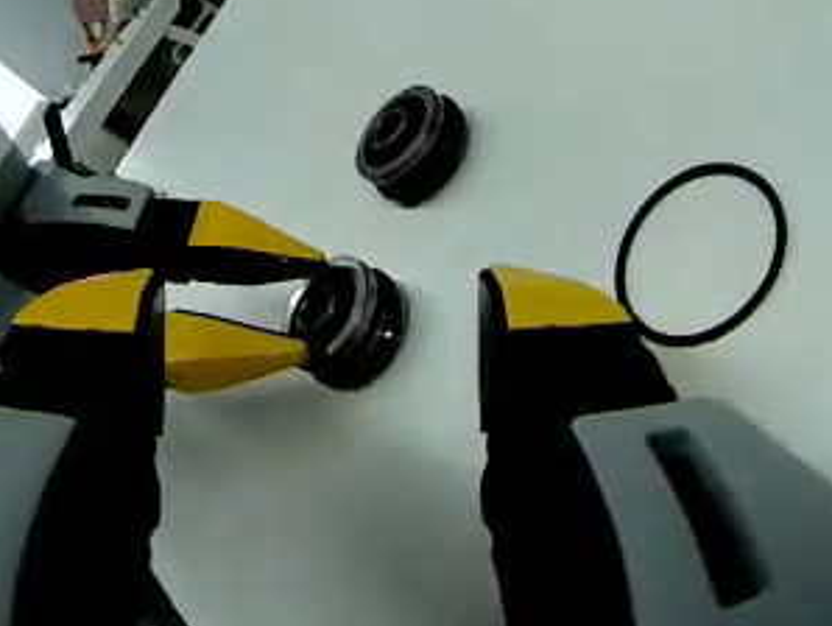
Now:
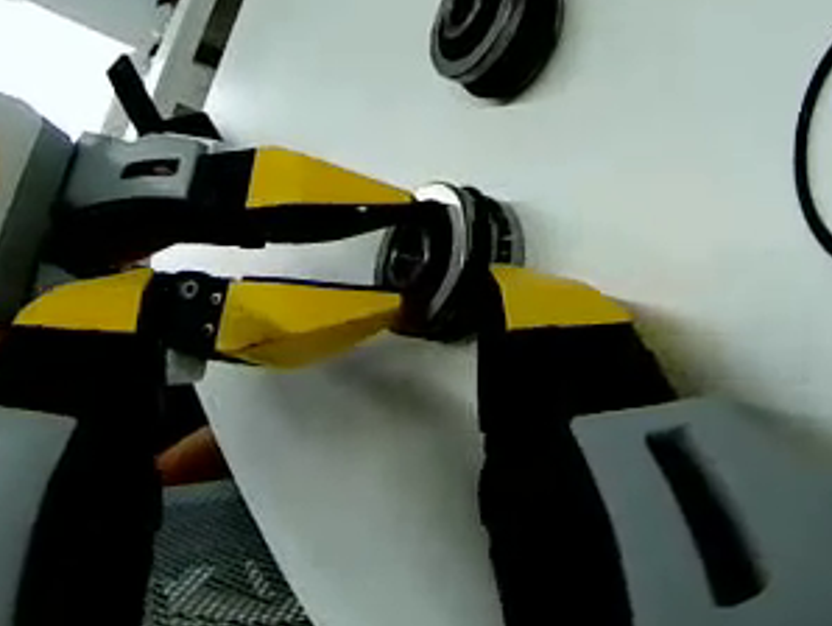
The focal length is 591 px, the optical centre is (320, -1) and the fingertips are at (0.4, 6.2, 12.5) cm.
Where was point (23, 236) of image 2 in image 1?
out of view
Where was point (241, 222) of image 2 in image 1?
[178, 258]
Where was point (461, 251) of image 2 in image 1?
[359, 310]
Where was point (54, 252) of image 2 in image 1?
out of view
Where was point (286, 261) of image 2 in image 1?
[206, 298]
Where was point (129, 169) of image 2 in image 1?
[80, 199]
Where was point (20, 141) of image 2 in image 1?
out of view
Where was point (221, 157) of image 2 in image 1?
[168, 203]
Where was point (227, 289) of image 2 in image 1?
[166, 313]
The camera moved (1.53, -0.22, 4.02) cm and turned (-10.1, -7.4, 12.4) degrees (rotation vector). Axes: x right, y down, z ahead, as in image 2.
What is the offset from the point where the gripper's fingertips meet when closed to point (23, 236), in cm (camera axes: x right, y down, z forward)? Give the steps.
Match in image 1: out of view, so can't triangulate
Depth ≈ 15.9 cm
Right of the camera ≈ -9.4 cm
Down from the camera ≈ 7.5 cm
From the fingertips = (right, down, depth) - fingertips = (-9.4, 7.5, 15.9) - (0.4, 6.2, 12.5) = (-9.8, 1.3, 3.4) cm
Between the fingers? no
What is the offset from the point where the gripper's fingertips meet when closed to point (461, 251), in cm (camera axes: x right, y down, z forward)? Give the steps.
Match in image 1: (359, 310)
Lens distortion: too large to triangulate
Depth ≈ 12.4 cm
Right of the camera ≈ 3.2 cm
Down from the camera ≈ 5.8 cm
From the fingertips = (right, down, depth) - fingertips = (3.2, 5.8, 12.4) - (0.4, 6.2, 12.5) = (2.8, -0.4, -0.1) cm
Between the fingers? maybe
